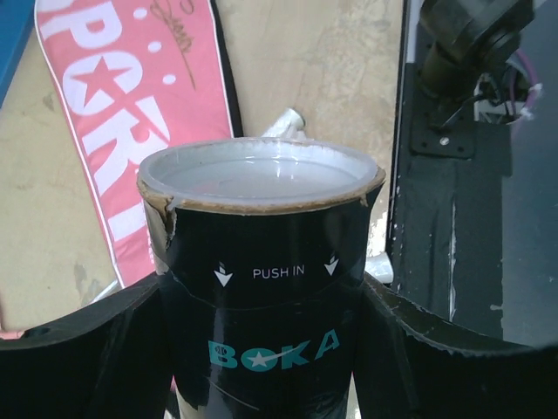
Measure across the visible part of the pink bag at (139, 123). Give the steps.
Physical span ≈ 19.7 cm
Edges: (76, 145), (235, 92)
Span in the image = sqrt((235 - 76)^2 + (145 - 92)^2) = 168 px
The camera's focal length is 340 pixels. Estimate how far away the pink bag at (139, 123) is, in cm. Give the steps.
Depth = focal length * physical span / span in the image = 340 * 19.7 / 168 = 39.9 cm
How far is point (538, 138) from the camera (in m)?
0.38
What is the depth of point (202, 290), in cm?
8.3
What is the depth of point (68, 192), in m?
0.40
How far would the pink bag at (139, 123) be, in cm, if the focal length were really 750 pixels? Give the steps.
Depth = focal length * physical span / span in the image = 750 * 19.7 / 168 = 87.9 cm
